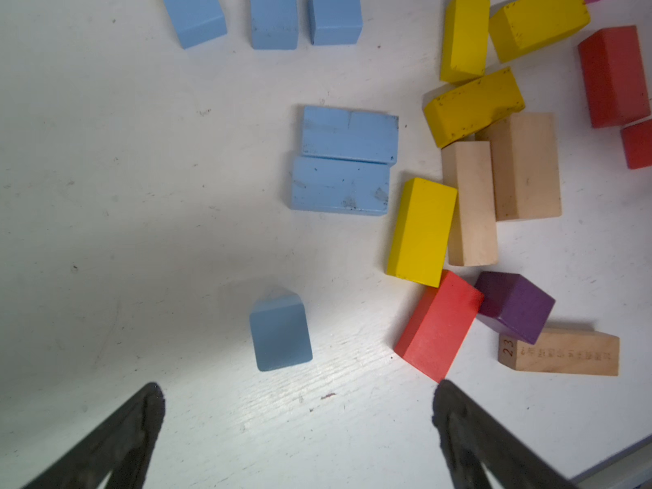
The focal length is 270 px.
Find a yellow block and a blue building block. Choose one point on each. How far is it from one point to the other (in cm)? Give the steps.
Yellow block: at (417, 257), depth ≈ 17.0 cm
Blue building block: at (278, 320), depth ≈ 14.6 cm
Offset in the image plane ≈ 8.9 cm
Depth offset = 17.0 − 14.6 = 2.4 cm
Distance = √(offset in the image plane² + depth offset²) = √(8.9² + 2.4²) = 9.2 cm
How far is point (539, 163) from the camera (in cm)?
16.4
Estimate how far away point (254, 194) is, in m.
0.175
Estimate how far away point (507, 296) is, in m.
0.161
